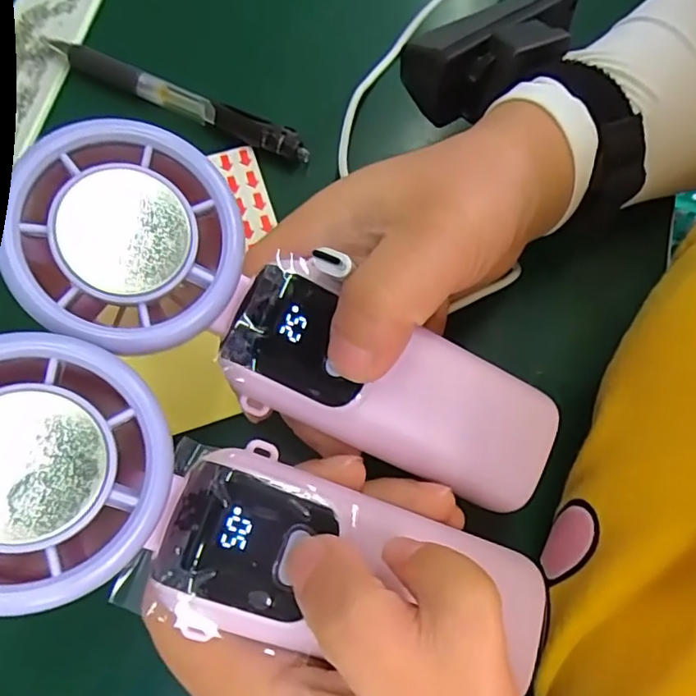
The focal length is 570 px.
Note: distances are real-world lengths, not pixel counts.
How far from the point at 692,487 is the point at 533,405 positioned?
49 mm

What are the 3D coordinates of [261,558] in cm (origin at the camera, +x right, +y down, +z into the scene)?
(-2.1, 5.1, 13.8)

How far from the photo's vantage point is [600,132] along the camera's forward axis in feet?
0.65

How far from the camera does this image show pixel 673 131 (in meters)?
0.22

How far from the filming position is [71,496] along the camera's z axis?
0.373ft

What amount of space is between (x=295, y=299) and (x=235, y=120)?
0.474 ft

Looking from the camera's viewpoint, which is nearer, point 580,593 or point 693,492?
point 693,492

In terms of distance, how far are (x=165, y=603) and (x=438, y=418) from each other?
91 mm

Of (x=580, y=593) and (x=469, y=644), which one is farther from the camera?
(x=580, y=593)

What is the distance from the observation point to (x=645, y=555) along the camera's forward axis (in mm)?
163

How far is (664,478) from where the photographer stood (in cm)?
16.5

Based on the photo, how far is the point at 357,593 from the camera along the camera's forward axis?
12.3cm

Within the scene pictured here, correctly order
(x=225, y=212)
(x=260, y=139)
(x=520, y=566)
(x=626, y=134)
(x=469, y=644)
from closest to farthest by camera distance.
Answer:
(x=469, y=644) < (x=225, y=212) < (x=520, y=566) < (x=626, y=134) < (x=260, y=139)

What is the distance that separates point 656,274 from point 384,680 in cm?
23.4

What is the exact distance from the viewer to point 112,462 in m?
0.12

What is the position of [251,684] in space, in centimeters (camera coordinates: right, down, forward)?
(-2.3, 8.0, 13.6)

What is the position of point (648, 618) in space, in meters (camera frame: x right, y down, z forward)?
(0.081, 0.073, 0.155)

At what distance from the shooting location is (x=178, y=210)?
0.14 metres

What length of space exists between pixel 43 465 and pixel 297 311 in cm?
7.4

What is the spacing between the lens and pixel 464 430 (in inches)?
7.02

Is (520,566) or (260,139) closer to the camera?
(520,566)

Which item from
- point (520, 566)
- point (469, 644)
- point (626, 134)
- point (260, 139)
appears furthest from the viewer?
point (260, 139)

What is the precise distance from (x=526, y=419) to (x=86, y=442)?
12.9cm
